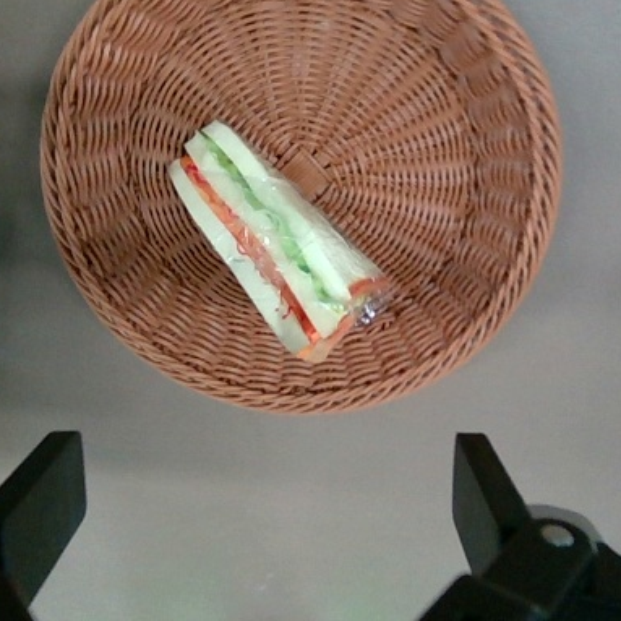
> how far is it the sandwich near (278, 240) to the round reddish-brown wicker basket near (446, 54)
Measure in inches.
5.8
> Can you tell whether the sandwich near (278, 240) is broader than 0.9 inches?
yes
